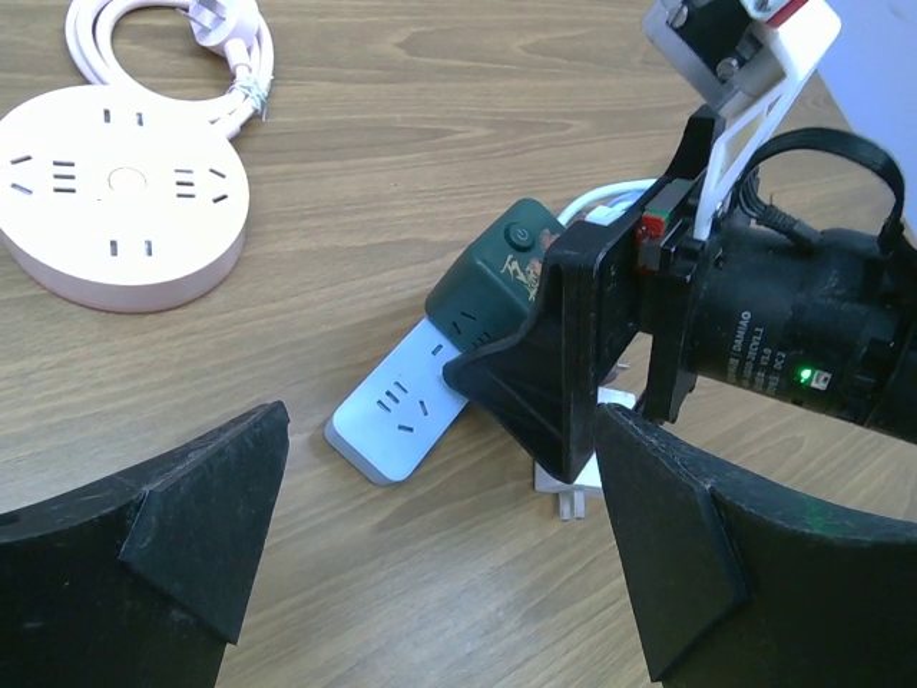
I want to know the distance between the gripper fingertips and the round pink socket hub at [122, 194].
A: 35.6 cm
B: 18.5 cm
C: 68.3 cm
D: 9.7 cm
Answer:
B: 18.5 cm
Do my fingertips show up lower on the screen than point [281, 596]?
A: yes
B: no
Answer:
B: no
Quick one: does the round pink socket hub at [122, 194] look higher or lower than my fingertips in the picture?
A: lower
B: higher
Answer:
B: higher
